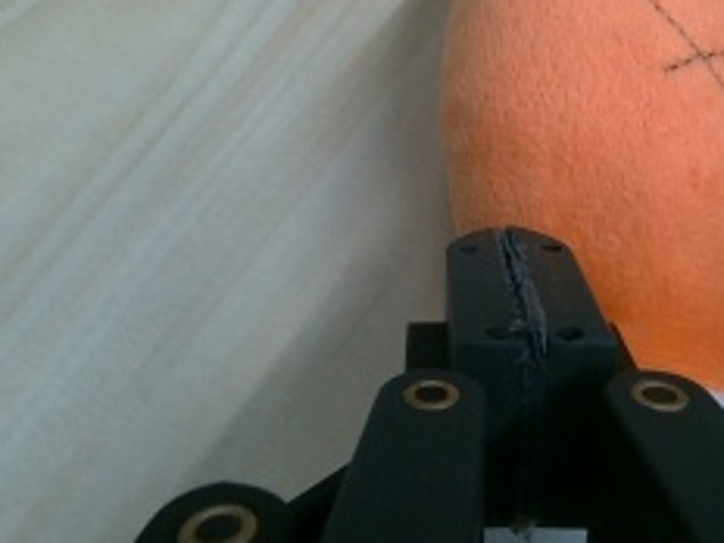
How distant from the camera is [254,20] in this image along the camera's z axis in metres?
0.162

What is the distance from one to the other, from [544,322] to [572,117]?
3.8 centimetres

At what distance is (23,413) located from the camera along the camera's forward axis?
12.9cm

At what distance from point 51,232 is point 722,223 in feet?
0.405

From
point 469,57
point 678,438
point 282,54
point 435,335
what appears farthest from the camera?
point 282,54

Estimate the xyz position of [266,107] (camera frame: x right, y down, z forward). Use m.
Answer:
(-0.021, -0.037, 0.154)

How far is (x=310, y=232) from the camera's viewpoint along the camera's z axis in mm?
145

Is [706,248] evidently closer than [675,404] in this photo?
No

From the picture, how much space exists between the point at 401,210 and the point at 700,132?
2.48 inches

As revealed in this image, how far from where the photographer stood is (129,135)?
5.89 inches

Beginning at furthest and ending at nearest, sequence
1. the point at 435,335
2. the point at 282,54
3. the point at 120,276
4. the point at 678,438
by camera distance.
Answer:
the point at 282,54 → the point at 120,276 → the point at 435,335 → the point at 678,438

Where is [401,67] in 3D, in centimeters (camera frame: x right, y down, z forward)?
(1.0, -4.9, 16.1)

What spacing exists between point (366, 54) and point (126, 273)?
7.4cm

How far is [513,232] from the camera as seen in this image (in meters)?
0.108

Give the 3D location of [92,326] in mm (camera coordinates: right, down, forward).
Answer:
(-50, 10, 135)

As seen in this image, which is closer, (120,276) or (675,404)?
(675,404)

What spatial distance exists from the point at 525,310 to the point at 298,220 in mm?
72

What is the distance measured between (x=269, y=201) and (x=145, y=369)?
0.136 feet

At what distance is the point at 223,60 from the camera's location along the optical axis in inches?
6.21

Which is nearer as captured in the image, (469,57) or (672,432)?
(672,432)

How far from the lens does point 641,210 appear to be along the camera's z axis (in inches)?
3.77

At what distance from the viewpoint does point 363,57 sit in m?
0.161

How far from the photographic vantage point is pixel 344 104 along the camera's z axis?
6.15 inches
